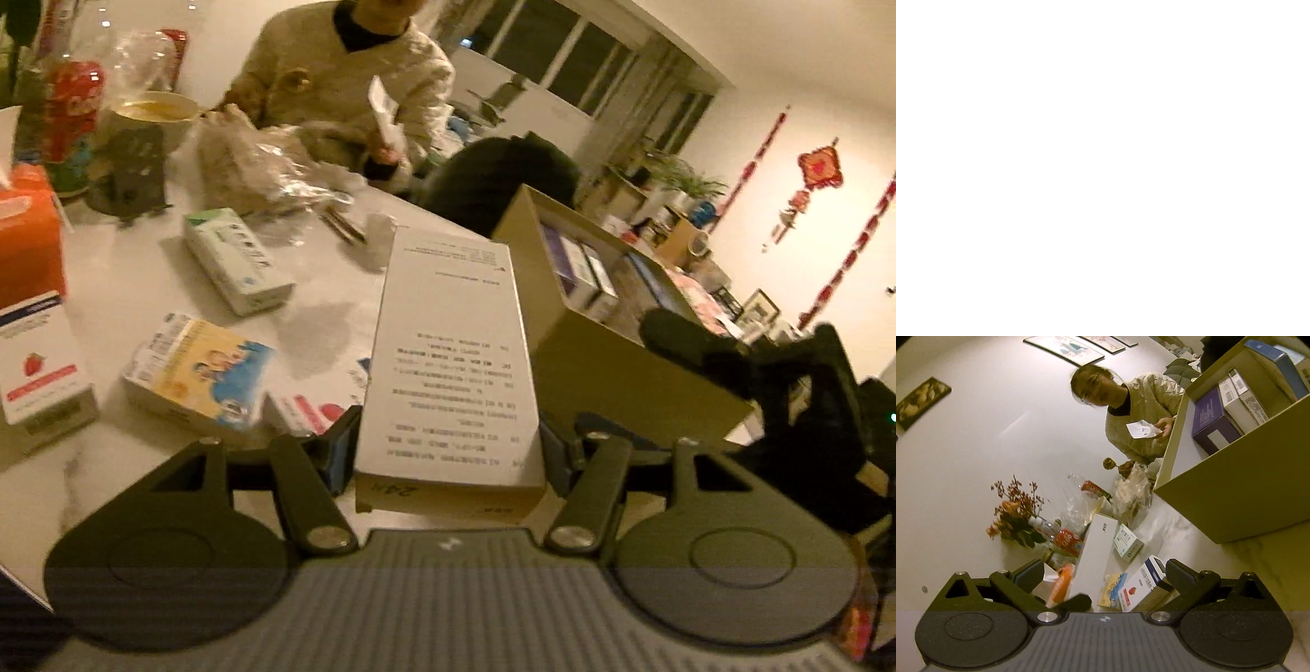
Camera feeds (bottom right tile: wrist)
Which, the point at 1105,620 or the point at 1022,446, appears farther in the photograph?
the point at 1022,446

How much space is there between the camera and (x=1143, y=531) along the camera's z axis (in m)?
0.406

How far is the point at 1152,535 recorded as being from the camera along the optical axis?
0.366m

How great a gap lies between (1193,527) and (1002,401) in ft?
3.808

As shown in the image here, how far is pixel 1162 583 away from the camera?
0.757 ft

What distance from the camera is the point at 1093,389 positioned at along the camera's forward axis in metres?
0.634

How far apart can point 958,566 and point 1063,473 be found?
647mm

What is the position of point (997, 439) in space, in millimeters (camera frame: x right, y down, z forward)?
(-539, -375, 800)

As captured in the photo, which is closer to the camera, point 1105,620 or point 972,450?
point 1105,620

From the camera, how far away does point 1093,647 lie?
4.4cm

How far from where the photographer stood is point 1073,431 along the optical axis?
1.020 metres

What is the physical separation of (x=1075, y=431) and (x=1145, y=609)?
1.017 metres

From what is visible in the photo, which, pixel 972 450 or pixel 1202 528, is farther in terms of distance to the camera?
pixel 972 450

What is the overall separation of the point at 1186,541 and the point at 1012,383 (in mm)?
1313

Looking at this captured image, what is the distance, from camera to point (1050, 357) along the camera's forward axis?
1.135 metres

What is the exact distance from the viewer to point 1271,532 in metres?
0.146

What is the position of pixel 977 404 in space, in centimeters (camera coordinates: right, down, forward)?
(-73.0, -62.6, 78.3)

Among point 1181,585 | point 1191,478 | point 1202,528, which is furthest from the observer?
point 1202,528

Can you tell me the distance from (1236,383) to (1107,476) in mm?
872

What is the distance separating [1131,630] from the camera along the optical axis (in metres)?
0.051

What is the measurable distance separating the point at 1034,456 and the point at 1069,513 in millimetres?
408

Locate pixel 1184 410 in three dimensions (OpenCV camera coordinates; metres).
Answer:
(0.135, -0.178, 0.275)

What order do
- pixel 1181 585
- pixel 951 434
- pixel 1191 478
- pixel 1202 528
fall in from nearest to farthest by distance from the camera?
pixel 1181 585 → pixel 1191 478 → pixel 1202 528 → pixel 951 434
